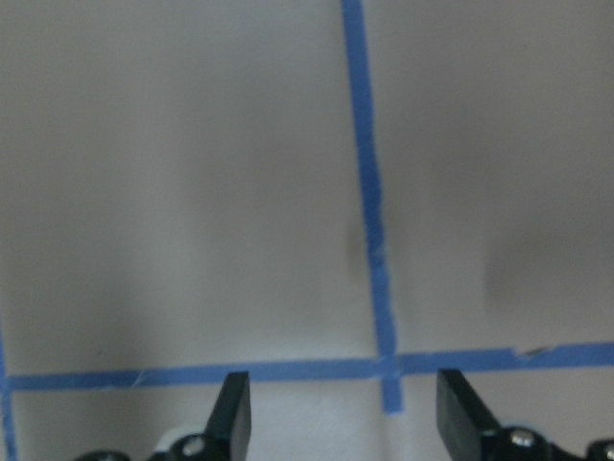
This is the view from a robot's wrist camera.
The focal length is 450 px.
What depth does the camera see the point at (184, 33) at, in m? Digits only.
0.23

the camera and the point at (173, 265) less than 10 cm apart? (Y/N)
N

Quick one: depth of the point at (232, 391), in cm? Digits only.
14

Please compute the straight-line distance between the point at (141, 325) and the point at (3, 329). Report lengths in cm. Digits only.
10

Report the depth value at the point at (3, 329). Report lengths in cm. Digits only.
28

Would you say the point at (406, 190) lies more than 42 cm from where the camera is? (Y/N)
N

